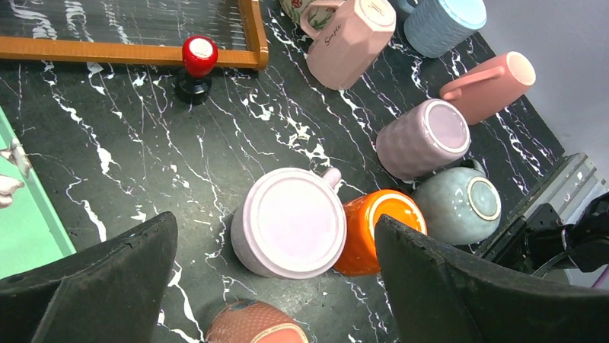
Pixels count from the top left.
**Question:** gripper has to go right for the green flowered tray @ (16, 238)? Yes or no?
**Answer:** No

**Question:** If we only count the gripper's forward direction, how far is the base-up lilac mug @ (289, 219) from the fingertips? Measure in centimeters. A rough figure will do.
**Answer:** 8 cm more.

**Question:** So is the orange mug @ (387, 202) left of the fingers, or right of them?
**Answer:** Right.

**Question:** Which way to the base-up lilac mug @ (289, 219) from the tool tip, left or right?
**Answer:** For the base-up lilac mug @ (289, 219), it's right.

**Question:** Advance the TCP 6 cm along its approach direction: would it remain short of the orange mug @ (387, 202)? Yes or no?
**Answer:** Yes

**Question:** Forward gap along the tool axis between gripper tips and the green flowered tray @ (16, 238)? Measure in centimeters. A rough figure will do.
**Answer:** Approximately 6 cm.

